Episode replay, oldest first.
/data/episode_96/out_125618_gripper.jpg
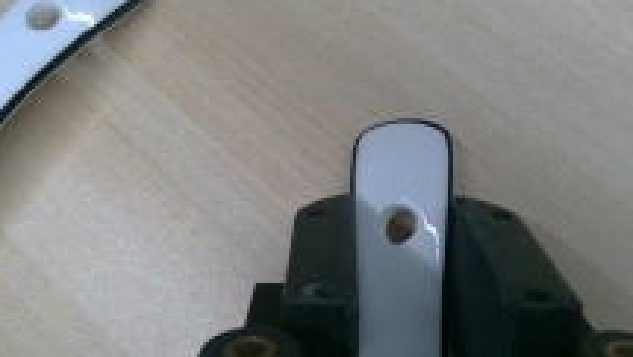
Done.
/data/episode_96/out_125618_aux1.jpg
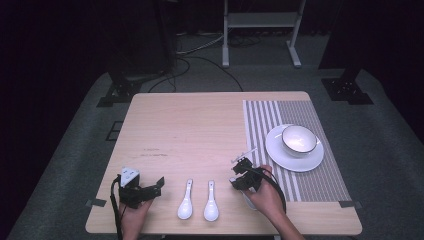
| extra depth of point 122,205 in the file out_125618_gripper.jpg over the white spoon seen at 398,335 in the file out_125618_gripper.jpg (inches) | 1.4 |
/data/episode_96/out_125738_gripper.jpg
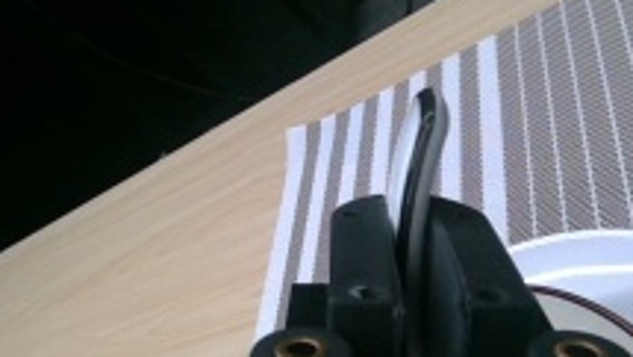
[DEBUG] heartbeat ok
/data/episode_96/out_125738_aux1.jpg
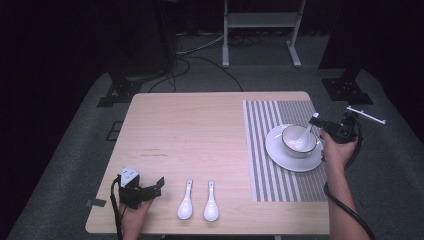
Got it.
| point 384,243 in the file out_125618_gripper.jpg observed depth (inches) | 3.5 |
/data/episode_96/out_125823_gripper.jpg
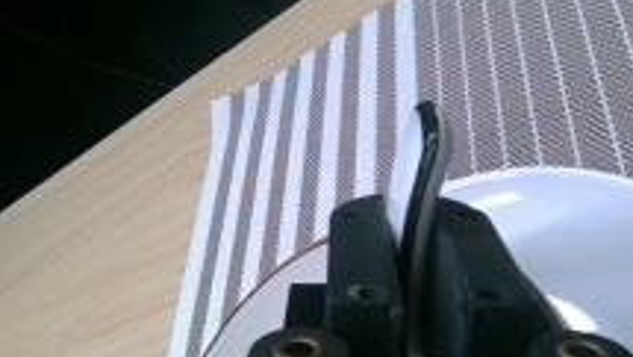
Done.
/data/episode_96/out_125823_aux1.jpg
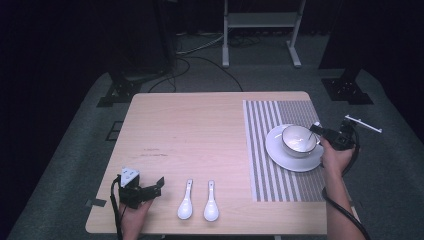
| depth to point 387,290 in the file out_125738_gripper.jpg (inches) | 3.1 |
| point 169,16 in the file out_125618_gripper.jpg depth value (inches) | 5.0 |
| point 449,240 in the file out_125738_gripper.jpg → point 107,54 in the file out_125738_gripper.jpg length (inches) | 62.4 |
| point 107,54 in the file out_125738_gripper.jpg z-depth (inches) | 61.3 |
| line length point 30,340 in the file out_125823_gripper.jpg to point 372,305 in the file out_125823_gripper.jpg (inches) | 16.8 |
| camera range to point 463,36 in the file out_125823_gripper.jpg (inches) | 11.4 |
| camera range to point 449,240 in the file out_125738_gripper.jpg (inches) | 3.5 |
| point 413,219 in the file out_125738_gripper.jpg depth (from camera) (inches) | 3.8 |
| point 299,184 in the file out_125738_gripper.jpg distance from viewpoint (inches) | 15.7 |
